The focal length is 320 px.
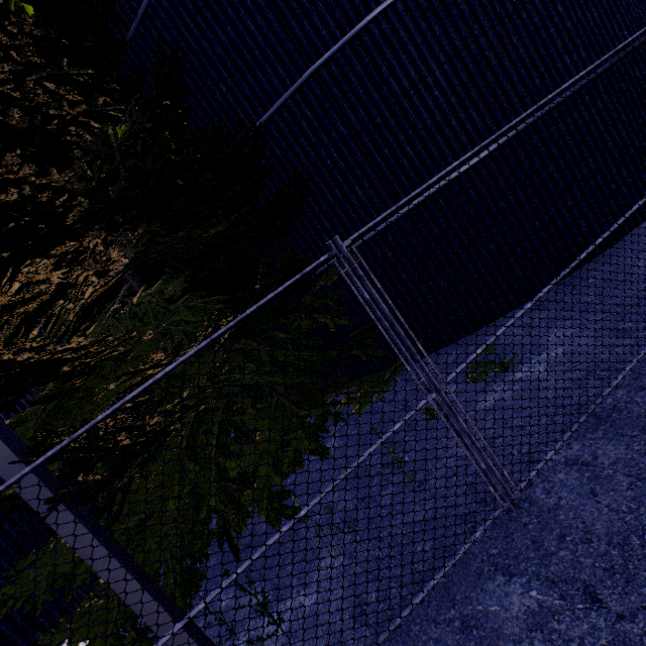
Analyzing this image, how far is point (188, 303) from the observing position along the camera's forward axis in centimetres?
524

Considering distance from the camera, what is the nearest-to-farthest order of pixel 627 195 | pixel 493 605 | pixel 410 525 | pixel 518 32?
pixel 493 605 < pixel 410 525 < pixel 518 32 < pixel 627 195

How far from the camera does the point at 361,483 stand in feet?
16.2

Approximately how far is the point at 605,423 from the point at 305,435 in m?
3.23

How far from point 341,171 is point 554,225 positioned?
4.32m

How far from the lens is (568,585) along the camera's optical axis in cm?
246

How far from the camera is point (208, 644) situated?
10.2ft

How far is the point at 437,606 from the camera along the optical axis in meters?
2.88

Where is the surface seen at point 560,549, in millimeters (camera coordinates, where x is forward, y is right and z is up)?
(2682, 1974, -1881)

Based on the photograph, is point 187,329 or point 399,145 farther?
point 399,145

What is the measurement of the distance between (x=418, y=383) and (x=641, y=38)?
29.8 feet

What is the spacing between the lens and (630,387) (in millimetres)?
3561

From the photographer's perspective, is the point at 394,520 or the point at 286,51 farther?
the point at 286,51

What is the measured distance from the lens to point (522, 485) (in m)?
3.24

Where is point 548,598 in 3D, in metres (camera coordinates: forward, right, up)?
(2.47, 1.72, -2.10)

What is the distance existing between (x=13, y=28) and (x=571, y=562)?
853 cm

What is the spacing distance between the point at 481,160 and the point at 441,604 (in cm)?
673

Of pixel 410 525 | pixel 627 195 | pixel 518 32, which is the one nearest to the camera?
pixel 410 525

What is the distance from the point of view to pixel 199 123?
6957 millimetres

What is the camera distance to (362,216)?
21.9ft

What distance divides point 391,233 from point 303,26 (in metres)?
4.02

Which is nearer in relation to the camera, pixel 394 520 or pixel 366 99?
pixel 394 520

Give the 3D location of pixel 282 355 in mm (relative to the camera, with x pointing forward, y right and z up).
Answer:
(5035, -637, -511)
